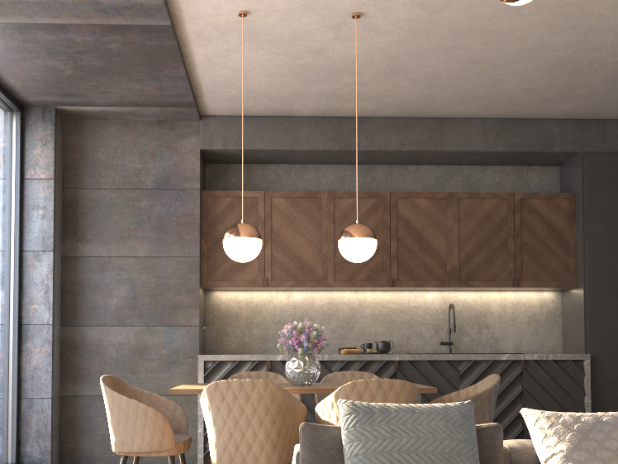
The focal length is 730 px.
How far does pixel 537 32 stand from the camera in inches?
197

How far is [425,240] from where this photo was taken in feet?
21.8

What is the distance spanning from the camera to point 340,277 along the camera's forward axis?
6547 mm

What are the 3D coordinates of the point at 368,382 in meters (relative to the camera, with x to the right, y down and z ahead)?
(0.29, 0.73, 3.51)

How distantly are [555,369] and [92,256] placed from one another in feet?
13.6

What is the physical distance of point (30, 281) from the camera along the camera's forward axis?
5929mm

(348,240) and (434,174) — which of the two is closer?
(348,240)

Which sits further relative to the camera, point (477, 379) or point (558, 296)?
point (558, 296)

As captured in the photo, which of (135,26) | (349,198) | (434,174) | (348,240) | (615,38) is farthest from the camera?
(434,174)

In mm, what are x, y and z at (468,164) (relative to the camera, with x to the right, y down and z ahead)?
(1518, -633, 7093)

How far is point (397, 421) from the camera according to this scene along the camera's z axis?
2620mm

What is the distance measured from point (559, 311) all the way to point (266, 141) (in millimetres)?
3190

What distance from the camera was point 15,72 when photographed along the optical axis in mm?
5462

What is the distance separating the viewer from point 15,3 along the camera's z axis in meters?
4.44

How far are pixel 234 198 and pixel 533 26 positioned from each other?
9.49ft

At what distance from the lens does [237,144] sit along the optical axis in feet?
21.5

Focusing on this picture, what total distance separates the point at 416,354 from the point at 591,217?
6.59 feet

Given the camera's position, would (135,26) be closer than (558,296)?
Yes

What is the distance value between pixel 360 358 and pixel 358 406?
352 cm

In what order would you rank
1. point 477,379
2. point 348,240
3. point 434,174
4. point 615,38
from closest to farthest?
point 348,240
point 615,38
point 477,379
point 434,174

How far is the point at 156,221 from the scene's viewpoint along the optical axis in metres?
6.40

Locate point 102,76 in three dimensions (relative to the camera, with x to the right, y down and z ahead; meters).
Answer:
(-1.53, -1.14, 5.55)

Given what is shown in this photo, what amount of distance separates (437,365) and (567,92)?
97.0 inches
